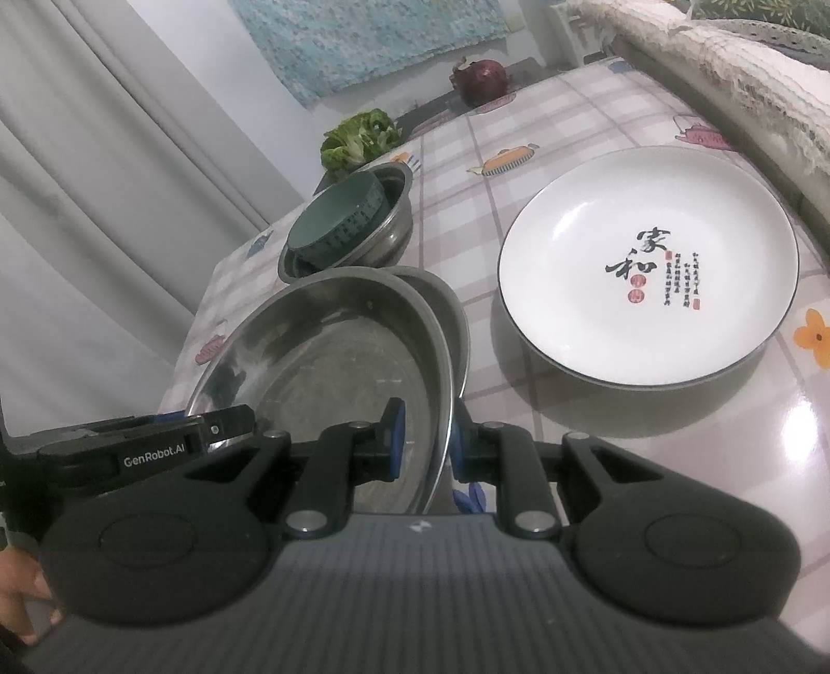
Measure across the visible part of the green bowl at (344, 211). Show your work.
Actual size: about 10.7 cm
Edges: (298, 257), (379, 180)
Size in pixels = sqrt((379 - 298)^2 + (257 - 180)^2) = 112 px
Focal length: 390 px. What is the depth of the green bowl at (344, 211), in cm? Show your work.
Depth = focal length * actual size / size in pixels = 390 * 10.7 / 112 = 37.3 cm
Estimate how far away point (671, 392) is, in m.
0.16
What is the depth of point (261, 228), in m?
1.86
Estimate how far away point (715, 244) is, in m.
0.19
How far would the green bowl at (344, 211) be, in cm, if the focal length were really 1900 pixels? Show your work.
Depth = focal length * actual size / size in pixels = 1900 * 10.7 / 112 = 181.5 cm
